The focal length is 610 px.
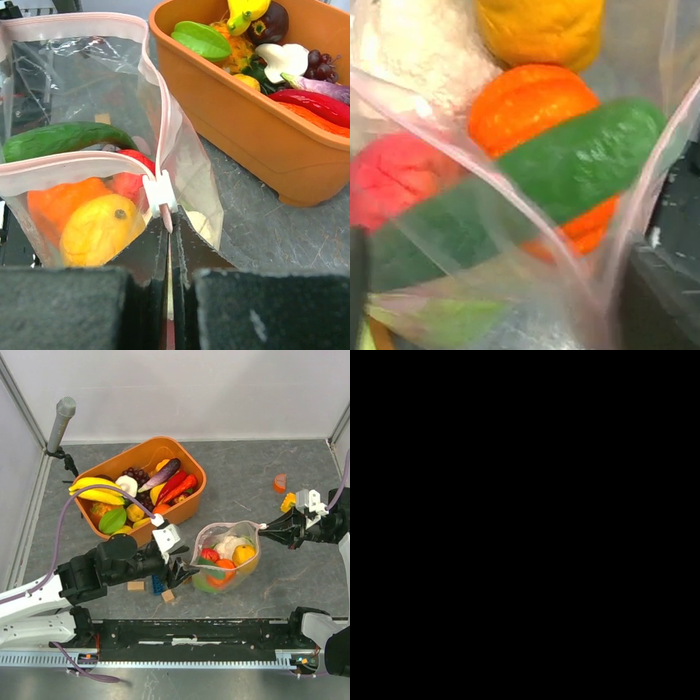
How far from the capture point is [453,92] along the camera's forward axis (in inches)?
9.48

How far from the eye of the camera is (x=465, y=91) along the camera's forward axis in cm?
24.1

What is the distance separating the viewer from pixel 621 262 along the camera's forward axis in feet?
0.405

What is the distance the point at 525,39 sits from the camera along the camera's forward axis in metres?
0.233

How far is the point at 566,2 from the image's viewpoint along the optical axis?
0.739ft

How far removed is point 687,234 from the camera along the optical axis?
43.8cm

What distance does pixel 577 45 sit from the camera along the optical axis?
239 millimetres

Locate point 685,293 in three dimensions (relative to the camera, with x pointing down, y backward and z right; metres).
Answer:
(0.019, -0.100, 0.026)

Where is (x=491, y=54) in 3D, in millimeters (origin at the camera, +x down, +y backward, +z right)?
(-49, -249, -14)

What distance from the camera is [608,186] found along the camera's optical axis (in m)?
0.176

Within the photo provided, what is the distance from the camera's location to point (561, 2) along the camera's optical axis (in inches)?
8.85
